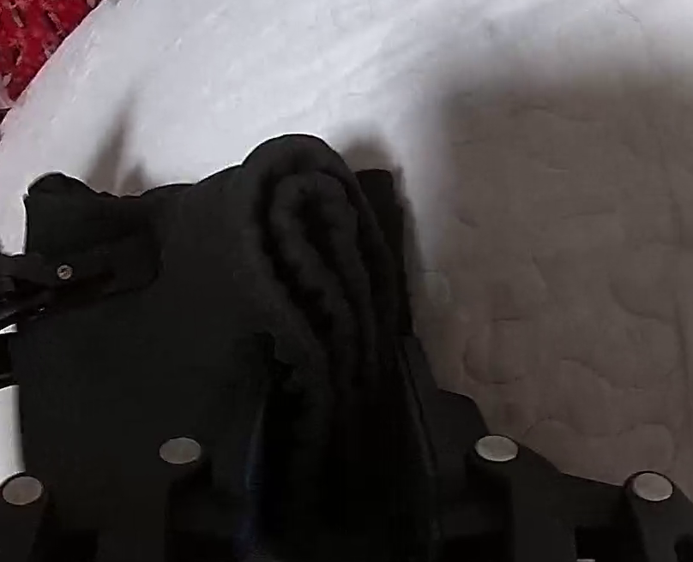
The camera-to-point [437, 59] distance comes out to 14.0 cm.
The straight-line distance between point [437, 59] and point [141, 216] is 12.8 cm.
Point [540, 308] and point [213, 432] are 7.5 cm apart.
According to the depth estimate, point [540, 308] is 11.6 cm from the camera.
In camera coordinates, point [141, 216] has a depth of 19.8 cm.
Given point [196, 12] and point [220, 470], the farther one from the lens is point [196, 12].
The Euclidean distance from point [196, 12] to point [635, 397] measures 26.7 cm.
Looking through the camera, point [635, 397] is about 9.8 cm away.
